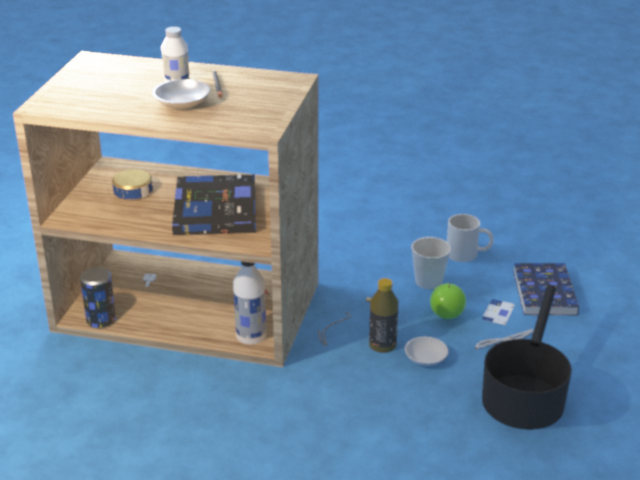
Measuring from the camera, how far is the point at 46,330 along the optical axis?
2.37 m

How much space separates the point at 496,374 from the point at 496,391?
13.0 cm

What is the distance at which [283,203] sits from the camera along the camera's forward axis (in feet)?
6.82

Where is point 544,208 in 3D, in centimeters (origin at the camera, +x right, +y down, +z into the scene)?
(58.7, -8.2, 281.1)

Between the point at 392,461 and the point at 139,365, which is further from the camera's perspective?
the point at 139,365

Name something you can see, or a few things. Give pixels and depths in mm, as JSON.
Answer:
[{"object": "bottle", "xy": [383, 318], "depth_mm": 2248}, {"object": "can", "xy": [98, 297], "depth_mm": 2294}]

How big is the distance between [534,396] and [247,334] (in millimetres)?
617

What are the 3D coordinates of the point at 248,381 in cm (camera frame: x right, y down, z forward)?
(-14.8, 29.2, 221.8)

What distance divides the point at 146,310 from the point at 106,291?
0.428ft

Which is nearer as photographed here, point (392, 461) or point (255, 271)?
point (392, 461)

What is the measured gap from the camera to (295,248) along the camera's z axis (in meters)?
2.23

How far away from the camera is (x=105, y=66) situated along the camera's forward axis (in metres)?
2.27

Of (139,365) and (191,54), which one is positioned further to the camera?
(191,54)

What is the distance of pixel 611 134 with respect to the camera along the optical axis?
124.95 inches

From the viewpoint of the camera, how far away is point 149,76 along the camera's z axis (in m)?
2.23

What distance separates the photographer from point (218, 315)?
2.38 m

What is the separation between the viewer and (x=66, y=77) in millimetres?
2225

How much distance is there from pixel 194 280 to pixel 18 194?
67.2 cm
